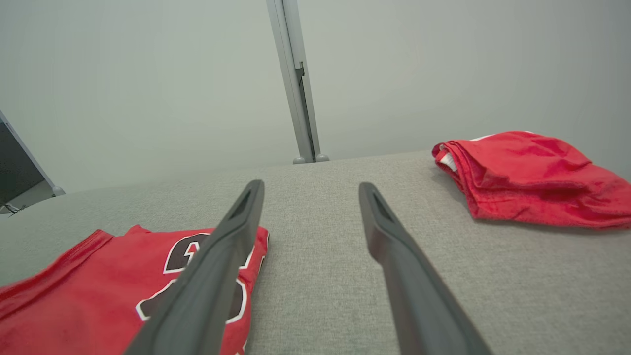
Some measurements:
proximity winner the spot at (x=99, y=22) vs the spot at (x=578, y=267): spot at (x=578, y=267)
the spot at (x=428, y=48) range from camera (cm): 56.2
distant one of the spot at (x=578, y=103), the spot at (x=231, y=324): spot at (x=578, y=103)
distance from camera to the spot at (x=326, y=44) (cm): 57.9
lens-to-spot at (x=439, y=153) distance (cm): 30.4
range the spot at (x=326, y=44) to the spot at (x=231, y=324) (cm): 59.6
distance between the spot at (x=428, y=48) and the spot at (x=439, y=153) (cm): 38.9
